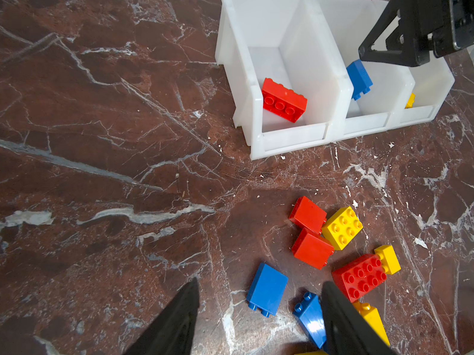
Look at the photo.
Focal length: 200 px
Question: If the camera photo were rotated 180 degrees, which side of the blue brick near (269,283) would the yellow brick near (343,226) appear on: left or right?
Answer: left

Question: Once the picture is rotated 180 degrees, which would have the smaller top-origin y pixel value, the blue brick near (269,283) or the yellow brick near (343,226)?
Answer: the blue brick

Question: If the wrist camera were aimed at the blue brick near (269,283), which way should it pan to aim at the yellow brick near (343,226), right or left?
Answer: right

